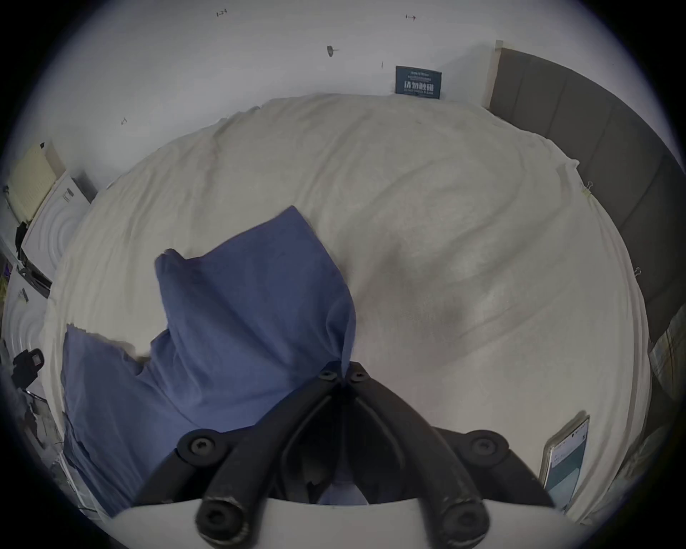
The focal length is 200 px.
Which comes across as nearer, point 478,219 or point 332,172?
point 478,219

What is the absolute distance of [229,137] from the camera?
1.107 feet

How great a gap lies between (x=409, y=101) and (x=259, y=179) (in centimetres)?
51.4

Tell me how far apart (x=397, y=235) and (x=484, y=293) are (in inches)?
3.35

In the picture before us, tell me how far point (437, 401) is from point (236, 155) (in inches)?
16.23

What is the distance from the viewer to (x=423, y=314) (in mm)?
129

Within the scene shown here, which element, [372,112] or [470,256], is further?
[372,112]

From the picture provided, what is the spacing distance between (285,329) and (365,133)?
30.9cm

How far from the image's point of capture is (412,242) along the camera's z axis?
15.8 cm

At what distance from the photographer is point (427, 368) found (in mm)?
115

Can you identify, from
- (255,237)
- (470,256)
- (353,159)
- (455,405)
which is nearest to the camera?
(455,405)

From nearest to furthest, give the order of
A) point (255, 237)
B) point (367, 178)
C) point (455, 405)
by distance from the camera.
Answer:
point (455, 405)
point (255, 237)
point (367, 178)

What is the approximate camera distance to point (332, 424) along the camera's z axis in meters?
0.07

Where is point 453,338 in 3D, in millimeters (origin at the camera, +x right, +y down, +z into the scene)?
(75, 43, 121)

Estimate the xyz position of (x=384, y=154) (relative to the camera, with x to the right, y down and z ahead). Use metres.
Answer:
(0.054, -0.156, 0.232)

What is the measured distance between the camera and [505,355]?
112mm

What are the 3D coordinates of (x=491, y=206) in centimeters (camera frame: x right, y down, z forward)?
(16.4, -7.5, 17.7)

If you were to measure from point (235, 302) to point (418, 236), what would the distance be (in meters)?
0.16

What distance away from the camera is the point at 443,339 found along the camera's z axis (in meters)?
0.12

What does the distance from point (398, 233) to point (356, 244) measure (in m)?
0.04

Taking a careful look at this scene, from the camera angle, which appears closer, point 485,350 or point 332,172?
point 485,350

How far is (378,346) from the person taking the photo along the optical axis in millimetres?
122

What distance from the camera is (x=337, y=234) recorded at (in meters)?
0.17
